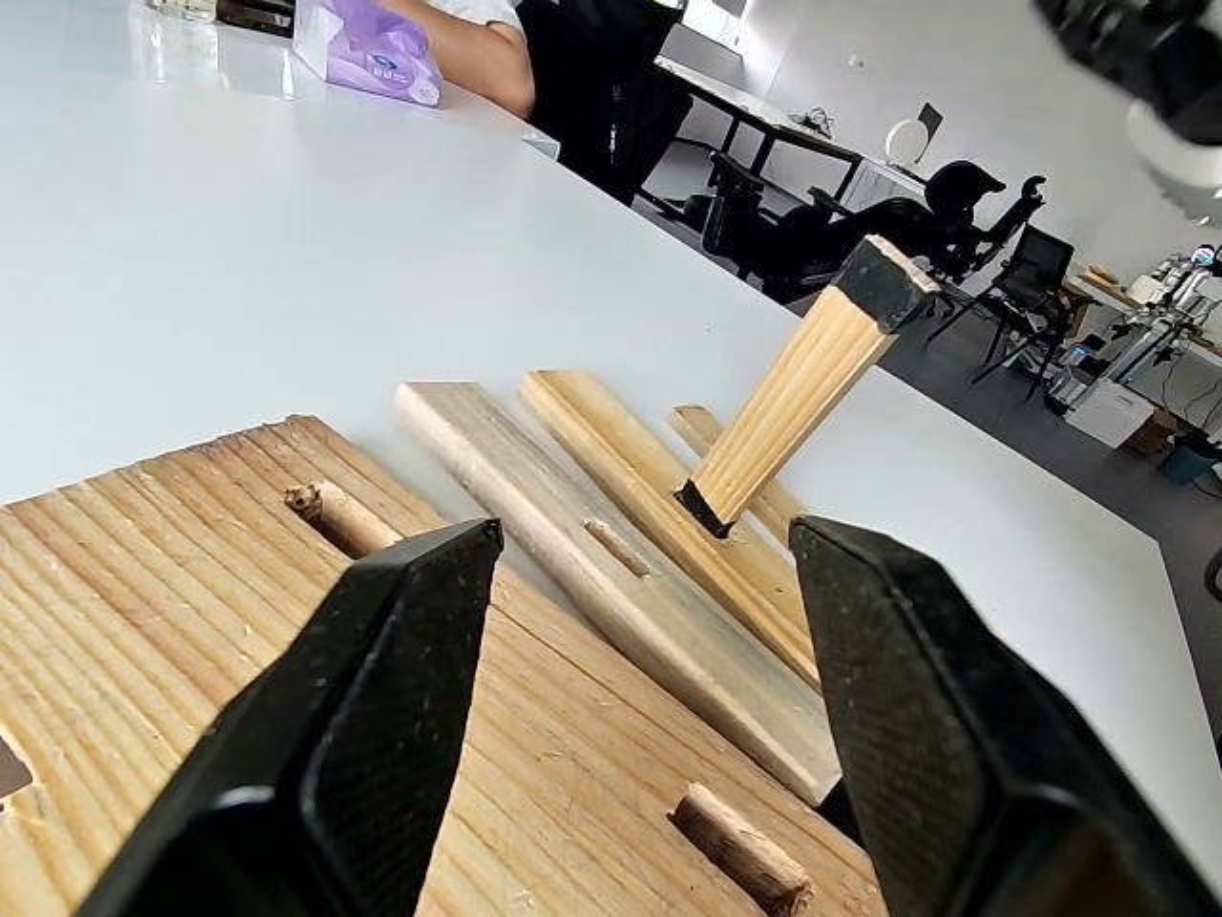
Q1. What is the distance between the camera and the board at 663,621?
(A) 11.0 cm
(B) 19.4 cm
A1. B

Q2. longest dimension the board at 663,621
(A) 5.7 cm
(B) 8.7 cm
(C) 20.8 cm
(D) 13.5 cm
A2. C

